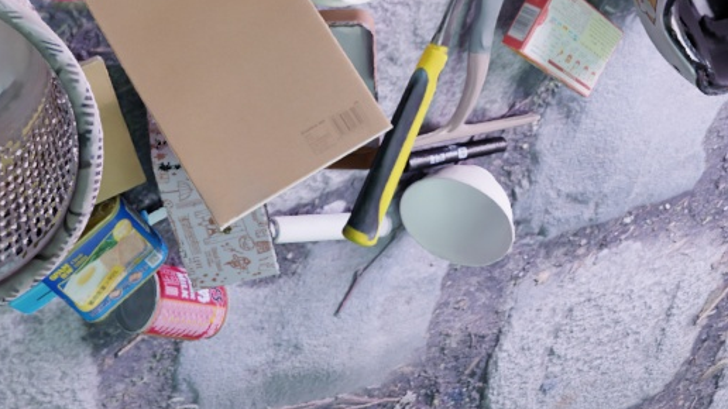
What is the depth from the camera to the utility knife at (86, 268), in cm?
116.3
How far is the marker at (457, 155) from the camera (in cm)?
130.8
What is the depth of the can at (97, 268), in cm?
111.4
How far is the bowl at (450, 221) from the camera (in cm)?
132.0
